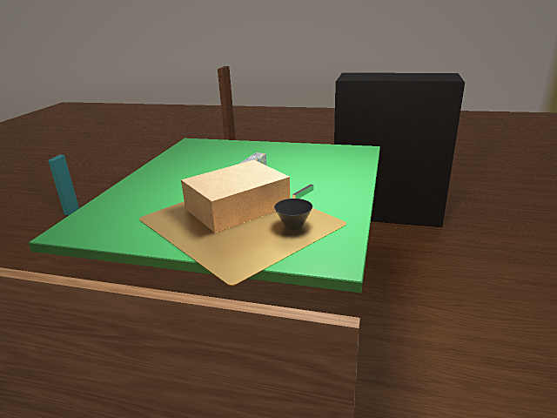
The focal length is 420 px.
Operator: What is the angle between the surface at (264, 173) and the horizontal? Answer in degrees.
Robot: 0
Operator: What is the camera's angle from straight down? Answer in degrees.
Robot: 63
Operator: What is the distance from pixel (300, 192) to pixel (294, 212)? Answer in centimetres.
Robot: 13.4
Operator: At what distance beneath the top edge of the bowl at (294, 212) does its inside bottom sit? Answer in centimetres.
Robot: 4.6
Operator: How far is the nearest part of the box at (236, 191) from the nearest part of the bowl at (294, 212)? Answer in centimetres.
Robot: 4.3
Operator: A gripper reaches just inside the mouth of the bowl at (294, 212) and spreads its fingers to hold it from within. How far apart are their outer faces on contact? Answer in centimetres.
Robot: 9.0
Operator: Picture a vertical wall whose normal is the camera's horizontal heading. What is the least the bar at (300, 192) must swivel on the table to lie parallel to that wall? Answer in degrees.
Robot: 51
